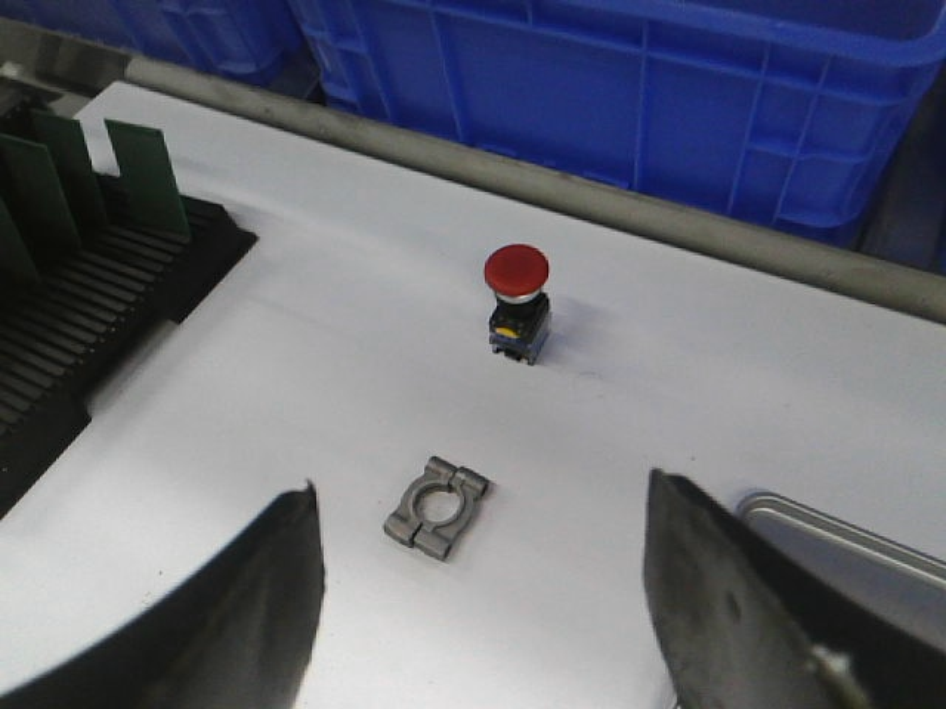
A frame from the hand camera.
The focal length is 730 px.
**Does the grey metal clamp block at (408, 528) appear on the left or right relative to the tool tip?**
Left

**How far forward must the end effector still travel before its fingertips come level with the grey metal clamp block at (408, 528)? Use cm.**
24.1 centimetres

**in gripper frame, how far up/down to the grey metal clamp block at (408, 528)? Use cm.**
Down 16.8 centimetres

